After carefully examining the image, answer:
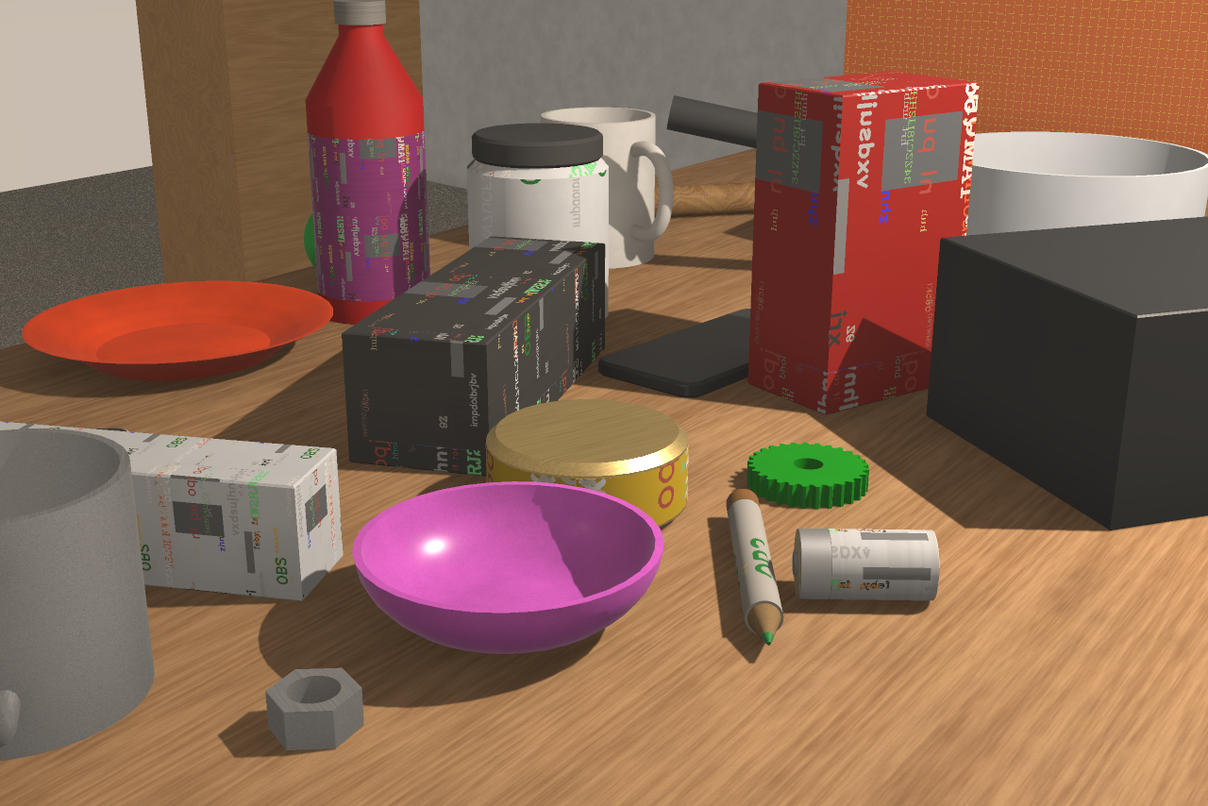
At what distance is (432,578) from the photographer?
536 millimetres

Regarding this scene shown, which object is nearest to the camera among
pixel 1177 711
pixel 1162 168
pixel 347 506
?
pixel 1177 711

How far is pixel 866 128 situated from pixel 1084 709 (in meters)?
0.321

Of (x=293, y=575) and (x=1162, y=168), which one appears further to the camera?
(x=1162, y=168)

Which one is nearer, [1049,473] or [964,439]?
[1049,473]

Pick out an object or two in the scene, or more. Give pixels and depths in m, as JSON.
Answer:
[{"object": "phone", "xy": [687, 358], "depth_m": 0.787}, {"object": "battery", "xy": [865, 564], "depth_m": 0.520}]

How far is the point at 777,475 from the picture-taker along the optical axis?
0.622 metres

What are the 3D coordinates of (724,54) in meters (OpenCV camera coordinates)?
(0.373, -1.081, 4.473)

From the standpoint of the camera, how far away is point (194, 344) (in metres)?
0.824

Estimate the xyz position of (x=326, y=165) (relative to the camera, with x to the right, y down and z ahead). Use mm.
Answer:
(-164, -140, 851)

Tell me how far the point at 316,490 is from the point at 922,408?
336 mm

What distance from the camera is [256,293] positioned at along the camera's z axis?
0.882m

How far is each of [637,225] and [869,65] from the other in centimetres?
73.3

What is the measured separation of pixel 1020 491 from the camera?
63.2 cm

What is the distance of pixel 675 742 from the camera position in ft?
1.457

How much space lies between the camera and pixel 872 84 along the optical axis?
71.3 cm

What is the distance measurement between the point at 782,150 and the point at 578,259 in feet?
0.419

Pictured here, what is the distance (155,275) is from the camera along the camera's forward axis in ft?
13.945
